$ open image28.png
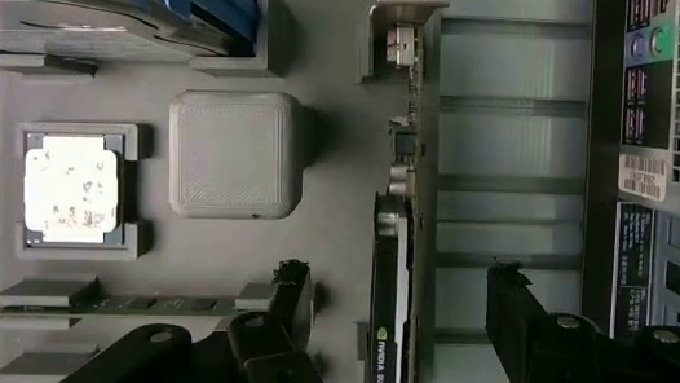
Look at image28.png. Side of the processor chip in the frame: left.
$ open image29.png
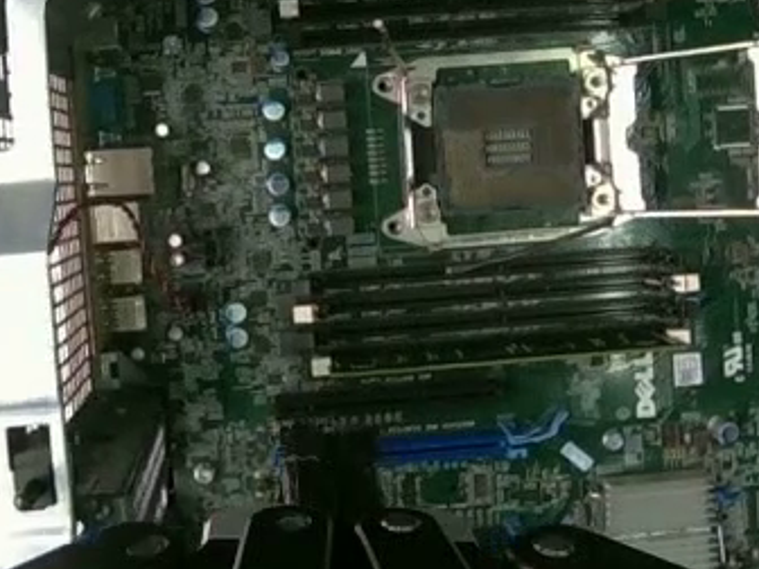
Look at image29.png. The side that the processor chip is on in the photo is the right.
